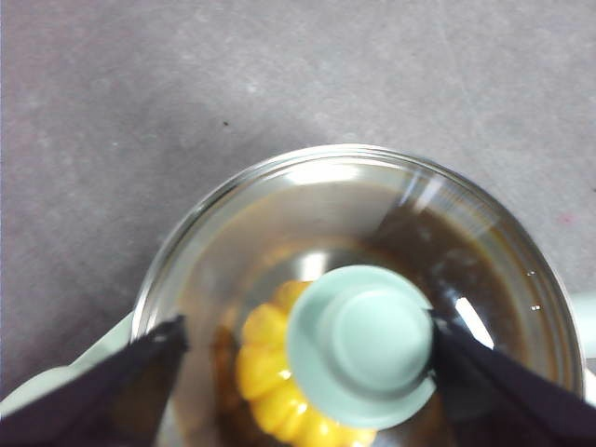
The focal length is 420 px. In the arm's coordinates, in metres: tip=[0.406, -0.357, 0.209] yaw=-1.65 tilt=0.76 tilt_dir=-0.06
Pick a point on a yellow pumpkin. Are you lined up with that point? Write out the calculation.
Yellow pumpkin: at (265, 373)
Where the gripper would land if it went straight down: (308, 327)
Offset right in the picture ≈ -0.019 m
Offset up in the picture ≈ -0.009 m
Picture right, in the arm's axes = (cos(yaw), sin(yaw)) = (cos(-1.65), sin(-1.65)) = (-0.079, -0.997)
Picture up, in the arm's axes = (-sin(yaw), cos(yaw)) = (0.997, -0.079)
Move = offset right × picture right + offset up × picture up = -0.019 × (-0.079, -0.997) + (-0.009) × (0.997, -0.079) = (-0.007, 0.020) m
New position = tip + move = (0.406, -0.357) + (-0.007, 0.020) = (0.399, -0.337) m
Length of the move = √((-0.007)² + 0.020²) = 0.021 m
Lined up (within 0.02 m)? 0.021 ≥ 0.02, so no
